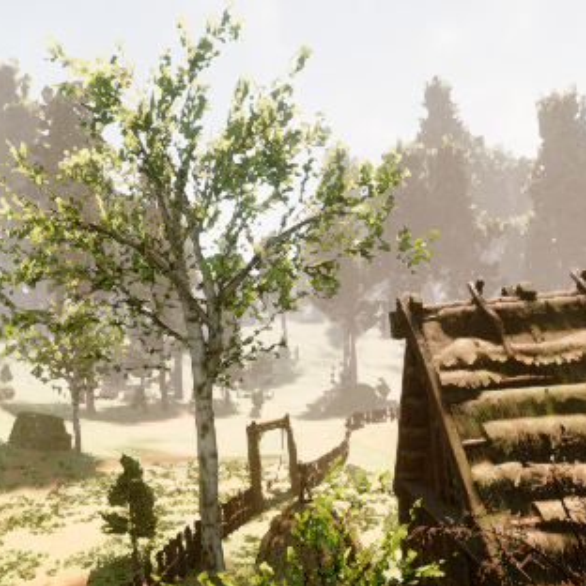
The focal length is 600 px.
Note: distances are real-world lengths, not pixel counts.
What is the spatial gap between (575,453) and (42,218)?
1222 centimetres

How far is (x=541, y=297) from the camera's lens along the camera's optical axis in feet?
41.6

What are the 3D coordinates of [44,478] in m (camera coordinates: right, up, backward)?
(-13.89, -10.38, -31.18)

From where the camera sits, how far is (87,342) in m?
39.7

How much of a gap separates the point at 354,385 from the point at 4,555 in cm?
6197

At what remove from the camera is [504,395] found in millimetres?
10680

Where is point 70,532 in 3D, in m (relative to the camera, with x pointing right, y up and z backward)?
(-8.91, -9.62, -22.38)

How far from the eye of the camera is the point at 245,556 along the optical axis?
19.3 m

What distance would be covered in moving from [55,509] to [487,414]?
22407mm

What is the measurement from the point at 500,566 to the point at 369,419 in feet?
134

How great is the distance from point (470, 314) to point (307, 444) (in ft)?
114

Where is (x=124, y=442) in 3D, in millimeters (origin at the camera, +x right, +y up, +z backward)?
(-13802, -12285, -46766)

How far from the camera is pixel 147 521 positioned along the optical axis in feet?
59.8

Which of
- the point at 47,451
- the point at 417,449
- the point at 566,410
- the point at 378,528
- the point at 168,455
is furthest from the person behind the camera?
the point at 168,455

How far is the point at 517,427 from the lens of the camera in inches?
400

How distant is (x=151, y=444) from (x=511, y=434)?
139 feet

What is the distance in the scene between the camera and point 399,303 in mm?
12928

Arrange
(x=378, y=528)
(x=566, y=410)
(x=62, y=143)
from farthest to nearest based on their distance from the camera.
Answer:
(x=62, y=143) → (x=378, y=528) → (x=566, y=410)

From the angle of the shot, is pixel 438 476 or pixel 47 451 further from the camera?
pixel 47 451

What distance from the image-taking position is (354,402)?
2953 inches

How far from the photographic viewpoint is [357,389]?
256 feet

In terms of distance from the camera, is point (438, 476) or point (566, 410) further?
point (438, 476)
